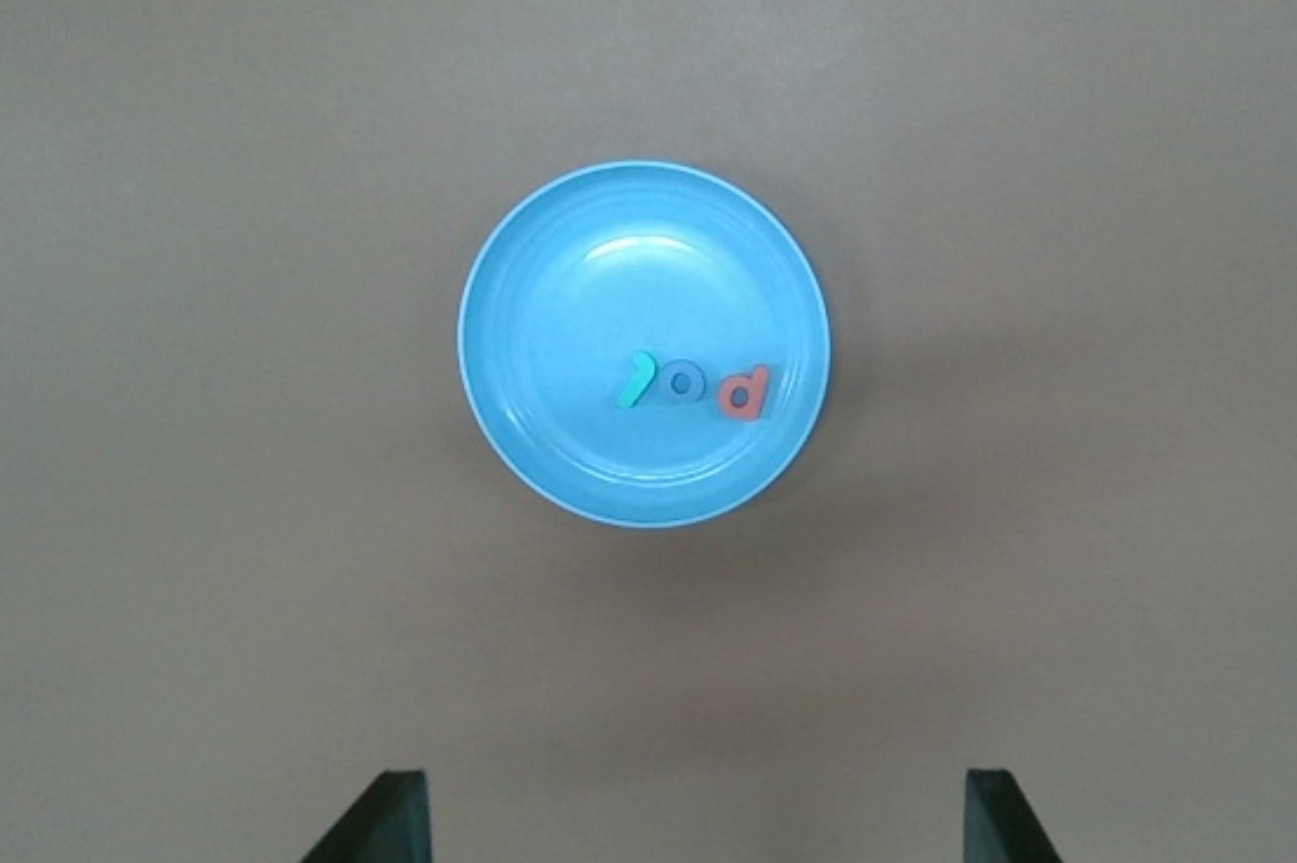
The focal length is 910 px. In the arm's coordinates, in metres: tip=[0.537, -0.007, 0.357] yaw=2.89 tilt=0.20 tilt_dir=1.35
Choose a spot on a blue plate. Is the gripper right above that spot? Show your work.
Blue plate: at (643, 320)
Spot straight below the gripper: (733, 374)
Gap right in the picture ~ -0.049 m
Gap up in the picture ~ 0.030 m
Picture right, in the arm's axes = (cos(yaw), sin(yaw)) = (cos(2.89), sin(2.89)) = (-0.969, 0.249)
Picture up, in the arm's axes = (-sin(yaw), cos(yaw)) = (-0.249, -0.969)
Move = gap right * picture right + gap up * picture up = -0.049 * (-0.969, 0.249) + 0.030 * (-0.249, -0.969) = (0.040, -0.041) m
Goal = tip + move = (0.537, -0.007) + (0.040, -0.041) = (0.577, -0.048) m
Length of the move = sqrt(0.040**2 + (-0.041)**2) = 0.057 m
Lined up (within 0.02 m)? 0.057 >= 0.02, so no
